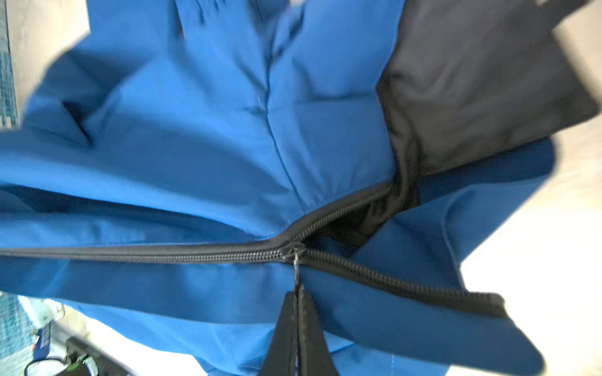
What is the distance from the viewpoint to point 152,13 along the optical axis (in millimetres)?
232

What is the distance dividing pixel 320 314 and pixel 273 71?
14.2cm

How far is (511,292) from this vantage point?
16.1 centimetres

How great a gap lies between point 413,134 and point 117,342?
0.54 meters

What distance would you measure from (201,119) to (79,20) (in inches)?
14.87

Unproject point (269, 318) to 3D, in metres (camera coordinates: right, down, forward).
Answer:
(-0.013, 0.057, 0.097)

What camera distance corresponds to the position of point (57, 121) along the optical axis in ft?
0.69

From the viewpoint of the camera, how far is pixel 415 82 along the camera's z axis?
15.2cm

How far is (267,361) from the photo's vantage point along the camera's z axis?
6.1 cm

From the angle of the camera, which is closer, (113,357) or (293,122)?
(293,122)

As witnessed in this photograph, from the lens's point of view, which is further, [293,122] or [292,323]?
[293,122]

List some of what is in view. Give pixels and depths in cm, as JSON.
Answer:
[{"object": "slider", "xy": [293, 250], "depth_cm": 11.2}]

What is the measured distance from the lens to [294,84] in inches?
5.67

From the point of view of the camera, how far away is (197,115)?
16.5cm

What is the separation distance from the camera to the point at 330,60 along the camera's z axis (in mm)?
147

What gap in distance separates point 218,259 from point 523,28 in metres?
0.23

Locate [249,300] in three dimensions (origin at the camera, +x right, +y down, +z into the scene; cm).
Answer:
(-2.5, 5.5, 10.9)

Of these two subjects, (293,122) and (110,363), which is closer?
(293,122)
